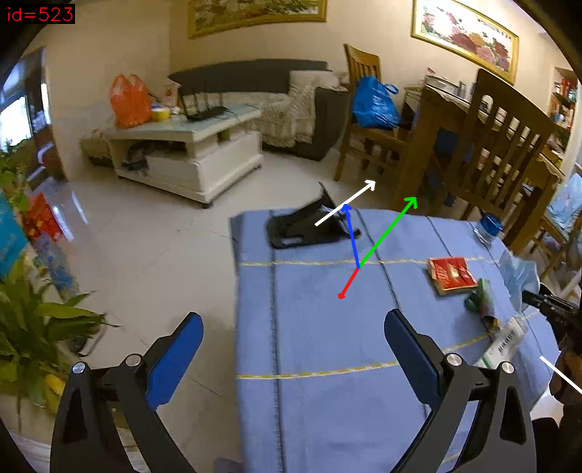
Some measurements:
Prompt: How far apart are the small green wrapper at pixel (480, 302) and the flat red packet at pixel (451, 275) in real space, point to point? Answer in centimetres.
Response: ~7.3cm

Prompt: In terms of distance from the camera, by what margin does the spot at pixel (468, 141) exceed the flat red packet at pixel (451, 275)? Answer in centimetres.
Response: ~28.1cm

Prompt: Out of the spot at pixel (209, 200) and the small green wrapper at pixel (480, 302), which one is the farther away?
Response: the spot at pixel (209, 200)

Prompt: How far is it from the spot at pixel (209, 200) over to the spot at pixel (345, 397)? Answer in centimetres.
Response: ~113.8cm

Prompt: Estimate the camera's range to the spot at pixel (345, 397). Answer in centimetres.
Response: ~19.5cm

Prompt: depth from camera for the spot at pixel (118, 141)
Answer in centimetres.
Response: ~117.8cm

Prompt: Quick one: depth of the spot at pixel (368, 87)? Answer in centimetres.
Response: ~94.7cm

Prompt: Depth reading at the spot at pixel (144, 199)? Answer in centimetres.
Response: ~119.6cm

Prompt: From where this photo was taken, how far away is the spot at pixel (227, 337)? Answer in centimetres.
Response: ~67.8cm

